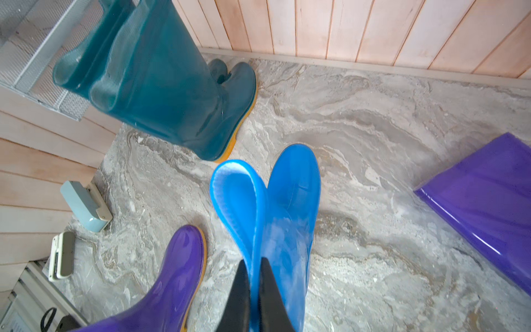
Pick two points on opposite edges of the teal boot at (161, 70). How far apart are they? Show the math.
Real size ≈ 14.4 cm
Edges: (134, 126), (184, 25)
Size in pixels = √((184 − 134)² + (126 − 25)²) = 113 px
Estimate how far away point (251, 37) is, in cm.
49.2
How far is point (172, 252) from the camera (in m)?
0.351
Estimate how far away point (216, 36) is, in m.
0.536
